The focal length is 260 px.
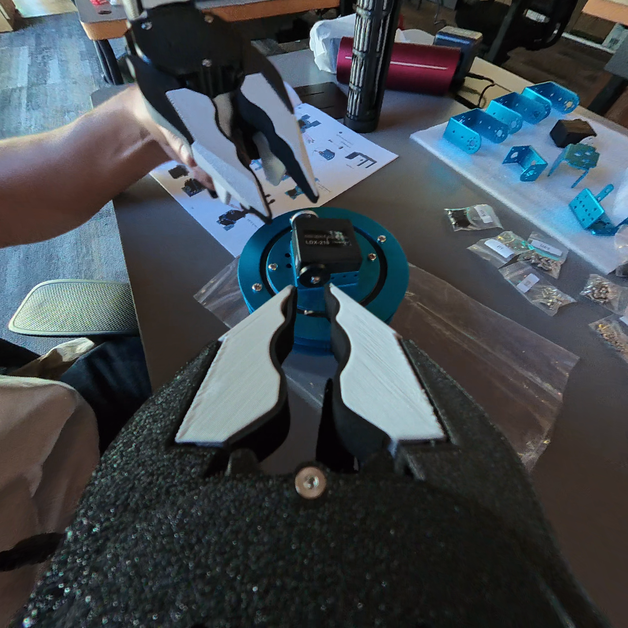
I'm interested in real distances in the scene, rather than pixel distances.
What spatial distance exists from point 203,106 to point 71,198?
0.232 metres

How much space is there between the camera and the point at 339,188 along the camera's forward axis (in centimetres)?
35.0

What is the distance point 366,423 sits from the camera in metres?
0.067

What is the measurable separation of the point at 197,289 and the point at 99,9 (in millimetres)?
1041

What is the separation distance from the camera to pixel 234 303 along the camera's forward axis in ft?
0.853

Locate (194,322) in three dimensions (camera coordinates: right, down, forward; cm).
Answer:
(-11.4, 0.8, 25.0)

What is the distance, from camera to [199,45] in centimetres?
18.1

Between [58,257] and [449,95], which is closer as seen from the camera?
[449,95]

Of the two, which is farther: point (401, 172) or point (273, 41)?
point (273, 41)

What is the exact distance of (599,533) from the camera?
0.561 feet

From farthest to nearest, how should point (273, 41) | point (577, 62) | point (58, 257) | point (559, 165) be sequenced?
point (577, 62) > point (58, 257) > point (273, 41) > point (559, 165)

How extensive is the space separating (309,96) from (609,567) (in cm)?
65.7

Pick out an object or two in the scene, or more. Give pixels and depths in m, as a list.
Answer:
- white foam sheet [543,190]: 0.340 m

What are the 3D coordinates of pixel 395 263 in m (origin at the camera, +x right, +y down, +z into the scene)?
(0.059, -0.036, 0.189)

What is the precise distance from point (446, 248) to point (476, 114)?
0.269 metres

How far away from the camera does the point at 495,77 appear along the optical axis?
1.701 ft

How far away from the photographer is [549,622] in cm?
3.6

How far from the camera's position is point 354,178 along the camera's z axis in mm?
361
